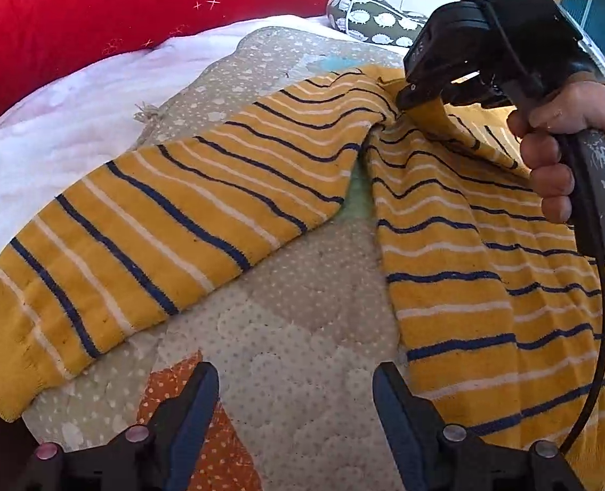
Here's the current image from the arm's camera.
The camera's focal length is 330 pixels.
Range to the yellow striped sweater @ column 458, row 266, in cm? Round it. 17cm
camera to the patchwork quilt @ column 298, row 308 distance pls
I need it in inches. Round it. 6in
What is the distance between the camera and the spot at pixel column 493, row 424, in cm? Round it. 11cm
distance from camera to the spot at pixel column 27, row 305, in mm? 123mm
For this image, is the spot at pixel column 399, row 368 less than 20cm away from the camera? yes
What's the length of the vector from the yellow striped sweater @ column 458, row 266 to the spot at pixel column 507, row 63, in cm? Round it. 12cm
